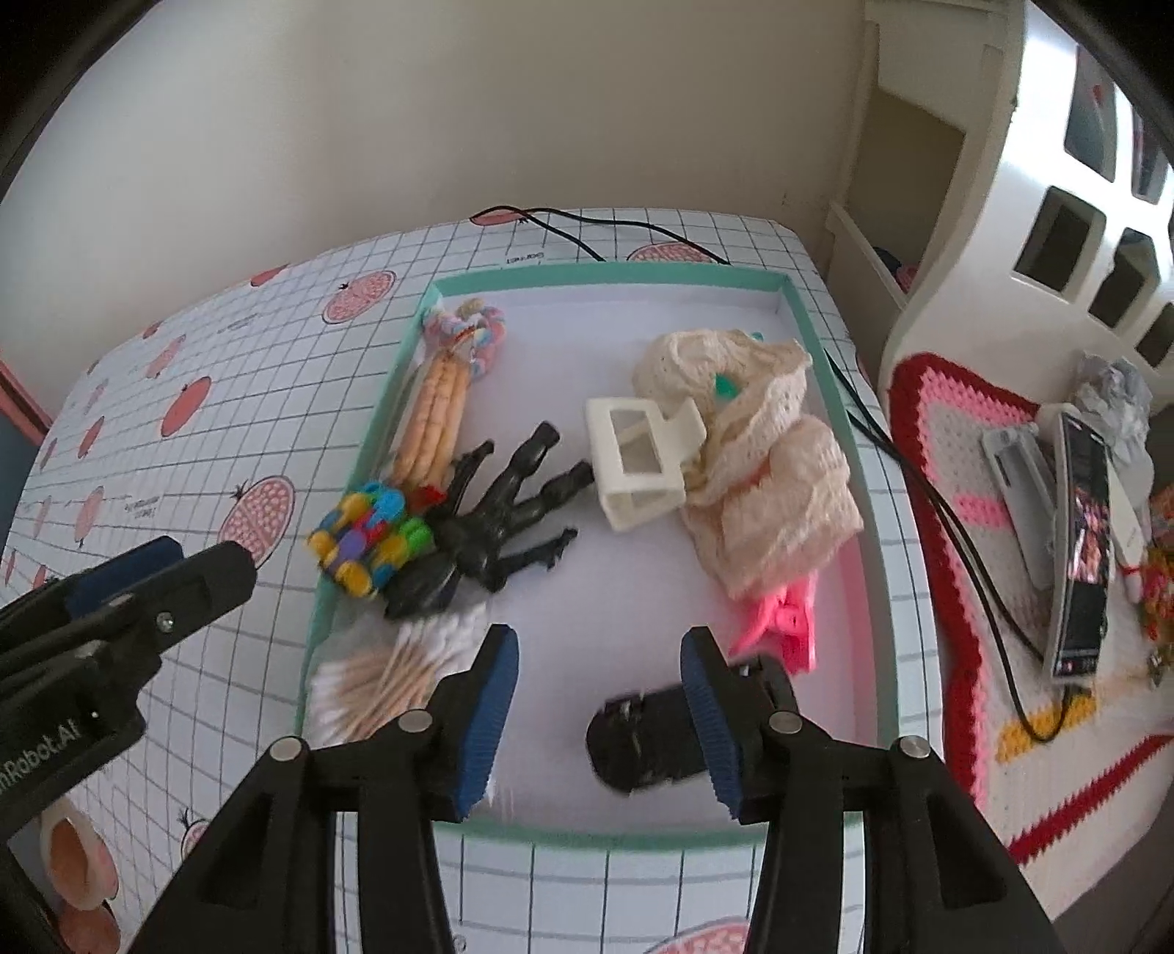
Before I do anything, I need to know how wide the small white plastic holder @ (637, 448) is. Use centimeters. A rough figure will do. 4 centimeters.
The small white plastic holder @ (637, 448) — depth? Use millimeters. 177 millimeters.
